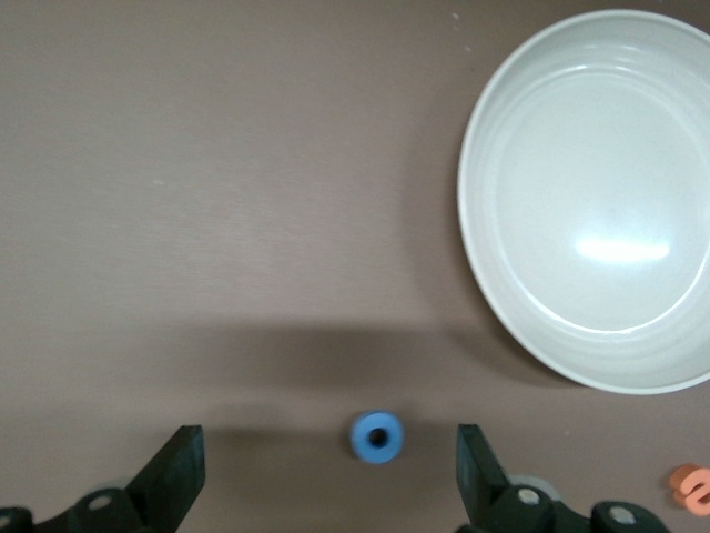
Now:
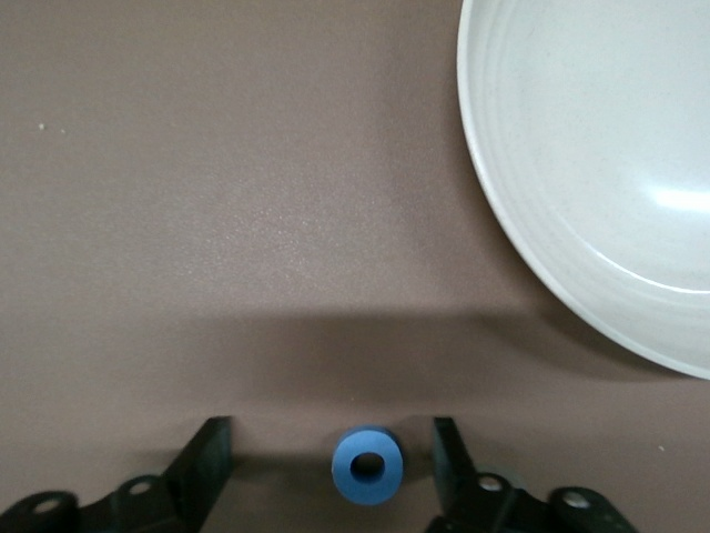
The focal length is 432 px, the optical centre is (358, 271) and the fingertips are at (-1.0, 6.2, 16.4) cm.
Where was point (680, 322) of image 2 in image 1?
[584, 350]
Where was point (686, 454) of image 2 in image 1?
[583, 437]
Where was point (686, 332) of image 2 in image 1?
[586, 357]
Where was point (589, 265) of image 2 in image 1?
[530, 309]
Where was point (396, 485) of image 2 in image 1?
[397, 449]
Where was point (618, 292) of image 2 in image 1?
[547, 328]
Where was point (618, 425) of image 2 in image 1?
[540, 416]
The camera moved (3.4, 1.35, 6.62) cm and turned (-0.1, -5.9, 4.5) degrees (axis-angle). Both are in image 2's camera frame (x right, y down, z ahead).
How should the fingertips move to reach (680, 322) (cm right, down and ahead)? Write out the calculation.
Match in image 1: (584, 350)
Lens distortion: small
Corrected for the turn = (584, 350) rotated by (0.1, 5.9, -4.5) degrees = (650, 333)
Parallax in x = 650 - 680 = -30 px
Pixels from centre = 650 - 358 = 292 px
Depth = (focal length × move right - pixels from centre × move ahead) / parallax = (432 × 3.4 - 292 × 6.62) / (-30) = (1468.8 - 1933.04) / (-30) = -464.24 / (-30) = 15.5 cm
Right of the camera ≈ 11.8 cm
Down from the camera ≈ 1.8 cm
Offset = (right, down, depth) - fingertips = (11.8, 1.8, 15.5) - (-1.0, 6.2, 16.4) = (12.8, -4.4, -0.9) cm
Would closing now pinch that exact spot? no
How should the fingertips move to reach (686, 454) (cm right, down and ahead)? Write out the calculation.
Match in image 1: (583, 437)
Lens distortion: small
Corrected for the turn = (583, 437) rotated by (0.1, 5.9, -4.5) degrees = (656, 426)
Parallax in x = 656 - 686 = -30 px
Pixels from centre = 656 - 358 = 298 px
Depth = (focal length × move right - pixels from centre × move ahead) / parallax = (432 × 3.4 - 298 × 6.62) / (-30) = (1468.8 - 1972.76) / (-30) = -503.96 / (-30) = 16.8 cm
Right of the camera ≈ 12.9 cm
Down from the camera ≈ 7.2 cm
Offset = (right, down, depth) - fingertips = (12.9, 7.2, 16.8) - (-1.0, 6.2, 16.4) = (13.9, 1.0, 0.4) cm
Would closing now pinch that exact spot? no
